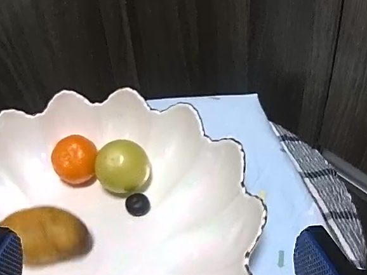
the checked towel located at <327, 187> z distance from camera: 0.341 m.
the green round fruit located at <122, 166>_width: 0.049 m.
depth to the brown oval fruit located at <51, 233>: 0.293 m.
